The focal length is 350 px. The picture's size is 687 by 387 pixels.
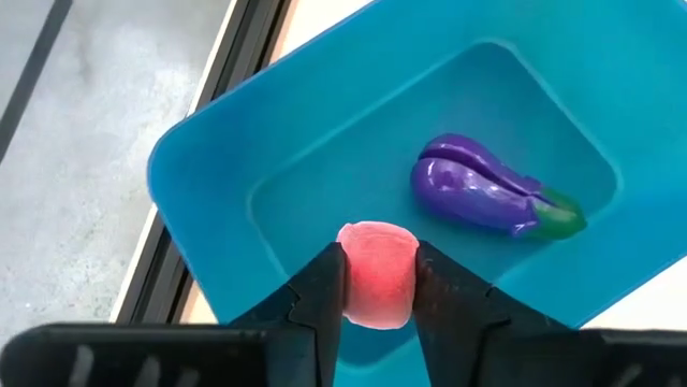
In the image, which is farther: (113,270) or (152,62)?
(152,62)

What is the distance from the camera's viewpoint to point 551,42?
0.162 meters

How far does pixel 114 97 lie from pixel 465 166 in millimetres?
1393

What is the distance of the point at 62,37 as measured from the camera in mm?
1259

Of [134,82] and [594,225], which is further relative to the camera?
[134,82]

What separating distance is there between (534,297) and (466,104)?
100 millimetres

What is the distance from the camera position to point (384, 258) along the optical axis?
0.090m

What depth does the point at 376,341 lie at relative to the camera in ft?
0.496

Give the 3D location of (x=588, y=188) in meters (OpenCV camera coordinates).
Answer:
(0.115, -0.004, 0.163)

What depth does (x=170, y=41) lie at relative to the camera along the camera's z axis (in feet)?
3.966

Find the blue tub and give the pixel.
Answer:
[215,184]

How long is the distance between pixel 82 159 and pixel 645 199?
1.438m

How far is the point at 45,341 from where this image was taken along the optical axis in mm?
35

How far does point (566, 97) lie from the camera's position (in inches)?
6.70

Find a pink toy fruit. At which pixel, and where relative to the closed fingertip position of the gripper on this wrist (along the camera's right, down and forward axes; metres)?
(378, 268), offset (-0.002, -0.001, -0.021)

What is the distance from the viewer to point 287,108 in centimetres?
15.1

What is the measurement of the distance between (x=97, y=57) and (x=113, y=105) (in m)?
0.210

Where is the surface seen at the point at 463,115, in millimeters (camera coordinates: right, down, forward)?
(60, -42, 178)

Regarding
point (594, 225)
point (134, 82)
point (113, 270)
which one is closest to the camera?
point (594, 225)
